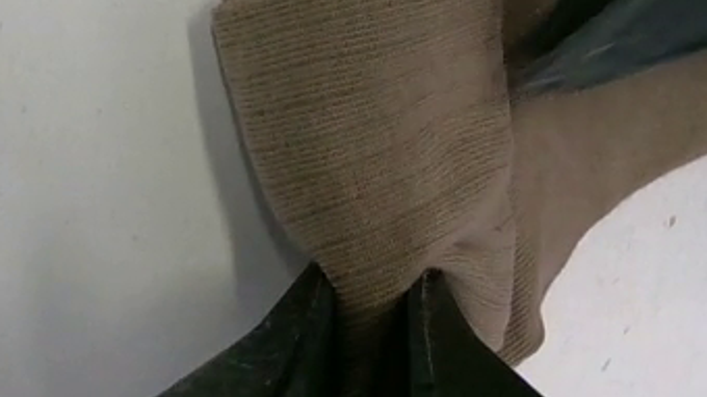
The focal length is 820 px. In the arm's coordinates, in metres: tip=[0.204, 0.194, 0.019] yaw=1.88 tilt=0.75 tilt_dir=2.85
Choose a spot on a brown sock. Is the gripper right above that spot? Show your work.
Brown sock: pixel (398, 163)
Spot straight below the gripper: (343, 255)
Offset right in the picture ≈ -0.005 m (as if seen from straight overhead; perspective puts the point's pixel right of the landing spot)
Offset up in the picture ≈ 0.027 m
Picture right, in the arm's axes = (cos(yaw), sin(yaw)) = (cos(1.88), sin(1.88)) = (-0.304, 0.953)
Picture up, in the arm's axes = (-sin(yaw), cos(yaw)) = (-0.953, -0.304)
Move = offset right × picture right + offset up × picture up = -0.005 × (-0.304, 0.953) + 0.027 × (-0.953, -0.304) = (-0.024, -0.013) m
Goal = tip + move = (0.204, 0.194) + (-0.024, -0.013) = (0.180, 0.181) m
Distance to move = √((-0.024)² + (-0.013)²) = 0.027 m
Lined up (within 0.02 m)? 0.027 ≥ 0.02, so no
